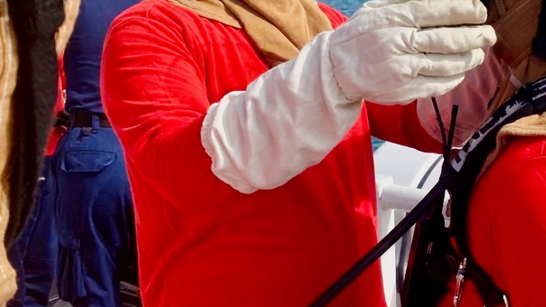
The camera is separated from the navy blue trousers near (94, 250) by two hundred sixty-eight centimetres.
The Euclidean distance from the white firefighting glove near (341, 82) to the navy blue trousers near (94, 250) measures one hundred seventy-two centimetres.
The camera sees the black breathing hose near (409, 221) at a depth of one hundred twenty-five centimetres.
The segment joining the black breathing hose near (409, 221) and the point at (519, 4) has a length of thirty centimetres.
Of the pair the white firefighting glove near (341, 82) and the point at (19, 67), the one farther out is the white firefighting glove near (341, 82).
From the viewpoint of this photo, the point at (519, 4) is one hundred twenty centimetres away.
